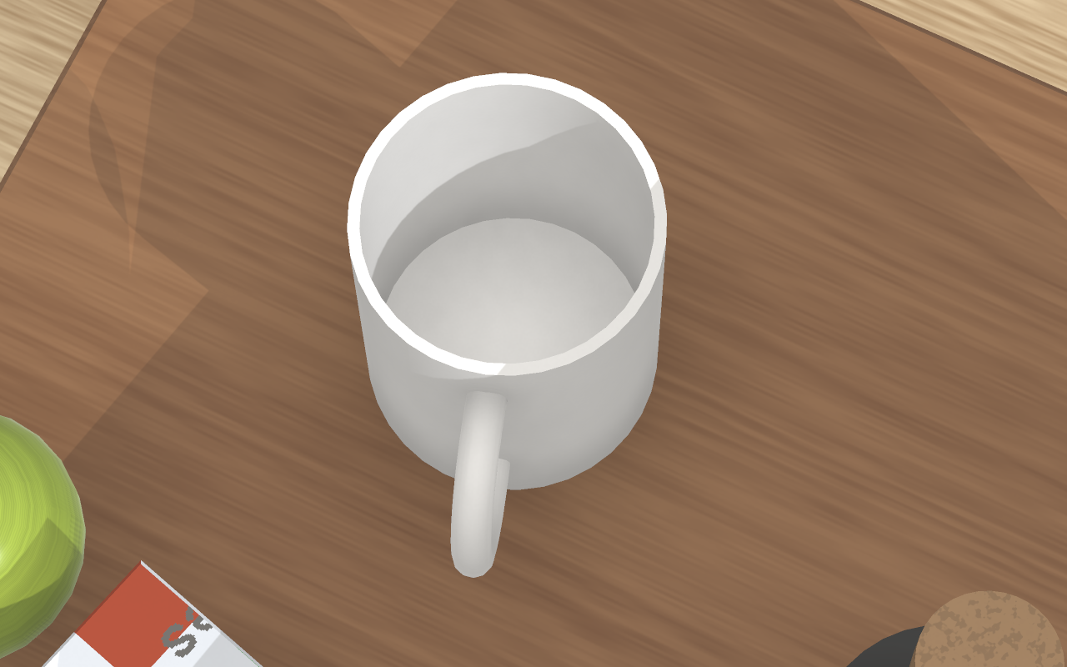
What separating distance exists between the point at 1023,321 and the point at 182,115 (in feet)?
0.77

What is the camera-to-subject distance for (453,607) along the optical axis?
1049 millimetres

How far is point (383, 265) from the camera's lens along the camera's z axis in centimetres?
104.4

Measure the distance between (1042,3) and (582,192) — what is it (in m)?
0.75

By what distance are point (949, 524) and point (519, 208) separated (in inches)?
5.54

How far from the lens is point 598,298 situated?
1070 millimetres

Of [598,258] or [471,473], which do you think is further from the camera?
[598,258]

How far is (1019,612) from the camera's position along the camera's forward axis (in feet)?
2.66

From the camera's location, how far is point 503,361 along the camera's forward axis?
3.493 feet

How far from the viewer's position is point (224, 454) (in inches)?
41.80

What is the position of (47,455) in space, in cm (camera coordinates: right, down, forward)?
(-12.3, 3.1, 101.7)

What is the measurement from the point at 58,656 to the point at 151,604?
2.5 centimetres

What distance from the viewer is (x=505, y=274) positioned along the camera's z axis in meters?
1.07

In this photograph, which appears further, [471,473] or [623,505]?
[623,505]

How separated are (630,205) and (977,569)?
13.6 cm

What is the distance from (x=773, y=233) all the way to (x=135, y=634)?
0.732 ft

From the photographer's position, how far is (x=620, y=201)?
1.02 metres

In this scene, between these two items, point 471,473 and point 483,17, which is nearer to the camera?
point 471,473

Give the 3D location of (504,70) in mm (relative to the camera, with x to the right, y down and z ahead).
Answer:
(-8, -71, 1094)

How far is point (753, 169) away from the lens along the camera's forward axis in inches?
42.70

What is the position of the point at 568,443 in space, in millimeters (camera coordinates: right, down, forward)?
(9, 28, 1026)
